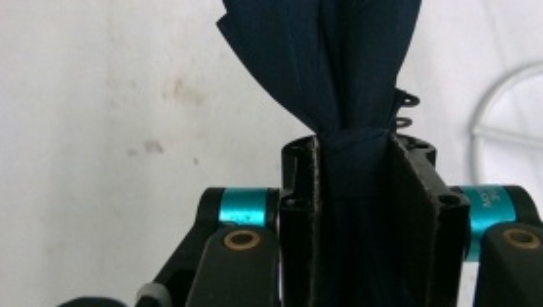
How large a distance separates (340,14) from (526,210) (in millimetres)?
62

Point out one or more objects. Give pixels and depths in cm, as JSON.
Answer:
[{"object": "fabric", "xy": [336, 30], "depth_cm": 10.7}]

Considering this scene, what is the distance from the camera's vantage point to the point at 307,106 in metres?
0.11

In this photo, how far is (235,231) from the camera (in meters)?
0.07

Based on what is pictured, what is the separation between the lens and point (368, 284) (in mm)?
92

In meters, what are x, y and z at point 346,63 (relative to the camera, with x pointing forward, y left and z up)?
(0.106, -0.019, 0.023)

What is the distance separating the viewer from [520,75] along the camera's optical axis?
225 millimetres

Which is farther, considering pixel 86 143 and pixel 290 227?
pixel 86 143

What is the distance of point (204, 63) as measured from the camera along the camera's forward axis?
221 mm

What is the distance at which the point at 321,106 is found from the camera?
4.31 inches

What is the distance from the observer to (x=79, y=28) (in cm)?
22.6

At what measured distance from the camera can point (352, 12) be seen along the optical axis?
0.10 m

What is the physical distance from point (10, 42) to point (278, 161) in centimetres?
14.5

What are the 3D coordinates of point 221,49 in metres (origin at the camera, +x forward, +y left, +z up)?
(0.225, 0.025, 0.054)

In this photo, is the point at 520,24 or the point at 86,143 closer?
the point at 86,143

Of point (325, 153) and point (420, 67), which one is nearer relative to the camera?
point (325, 153)

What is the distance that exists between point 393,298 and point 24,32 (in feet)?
0.72
